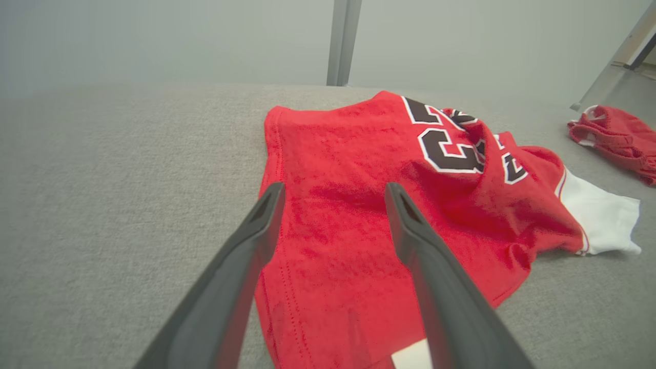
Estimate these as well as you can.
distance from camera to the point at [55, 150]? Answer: The point at [55, 150] lies at roughly 233mm from the camera.
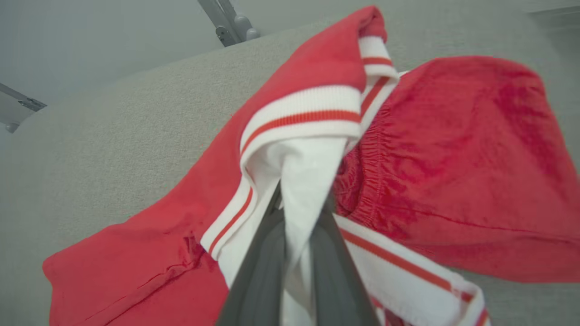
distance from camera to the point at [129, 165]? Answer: The point at [129, 165] lies at roughly 299mm from the camera.
